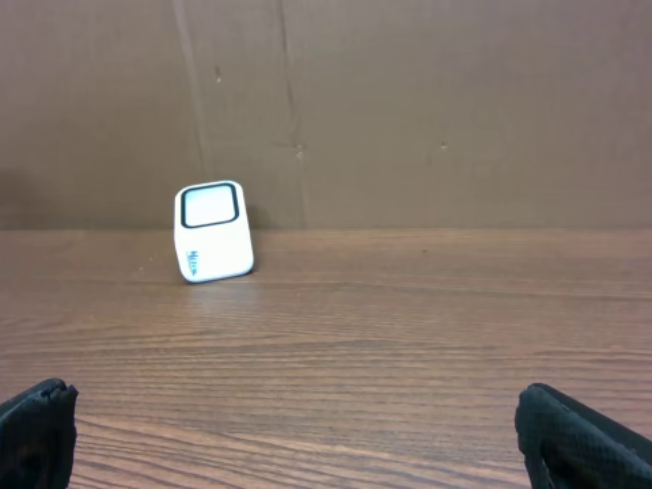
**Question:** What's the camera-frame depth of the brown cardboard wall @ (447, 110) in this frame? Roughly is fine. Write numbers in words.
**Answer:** twenty-two inches

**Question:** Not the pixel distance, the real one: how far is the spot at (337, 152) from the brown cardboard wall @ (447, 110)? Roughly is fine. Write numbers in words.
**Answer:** six inches

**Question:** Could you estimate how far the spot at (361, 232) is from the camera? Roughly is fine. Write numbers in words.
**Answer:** twenty-five inches

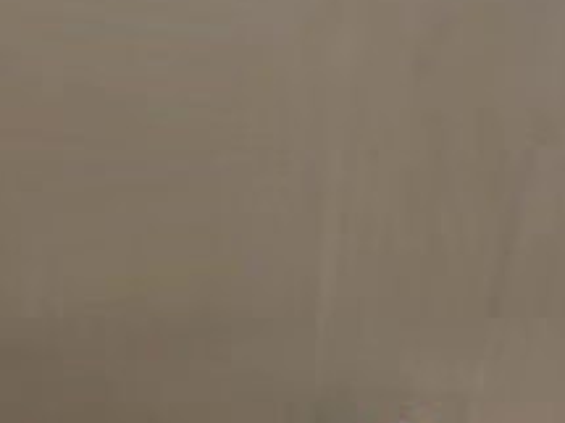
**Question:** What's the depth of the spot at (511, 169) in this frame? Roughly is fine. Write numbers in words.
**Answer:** twenty-five inches

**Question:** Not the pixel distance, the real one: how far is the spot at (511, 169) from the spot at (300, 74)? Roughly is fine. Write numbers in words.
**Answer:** seven inches

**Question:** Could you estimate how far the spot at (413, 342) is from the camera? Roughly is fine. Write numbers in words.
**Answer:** twenty-eight inches

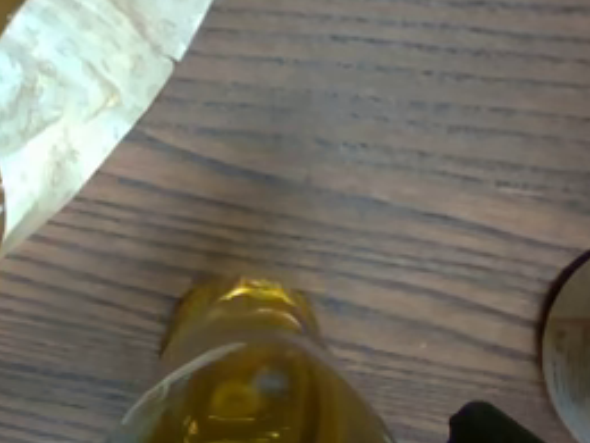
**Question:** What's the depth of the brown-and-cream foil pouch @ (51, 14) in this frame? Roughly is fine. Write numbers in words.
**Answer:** seven inches

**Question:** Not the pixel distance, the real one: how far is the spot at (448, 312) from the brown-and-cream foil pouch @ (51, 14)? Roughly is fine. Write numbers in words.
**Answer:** five inches

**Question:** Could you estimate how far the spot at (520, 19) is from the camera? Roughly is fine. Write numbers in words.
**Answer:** nine inches

